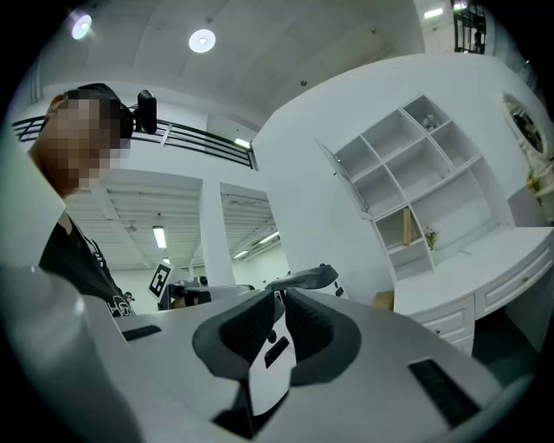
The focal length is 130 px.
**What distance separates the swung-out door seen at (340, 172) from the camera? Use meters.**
0.78 m

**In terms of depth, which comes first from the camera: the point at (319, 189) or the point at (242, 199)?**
The point at (319, 189)

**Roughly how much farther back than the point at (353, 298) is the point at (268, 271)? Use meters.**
3.87 m

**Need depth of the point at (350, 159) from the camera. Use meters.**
1.13 m

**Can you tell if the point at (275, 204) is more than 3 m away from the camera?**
No

